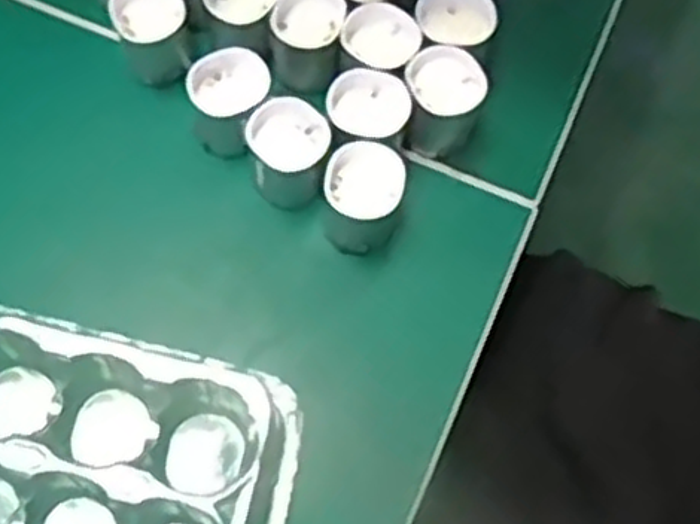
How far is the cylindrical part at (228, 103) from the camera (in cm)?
39.6
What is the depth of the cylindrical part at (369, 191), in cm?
37.9
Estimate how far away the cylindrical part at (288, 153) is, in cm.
38.8
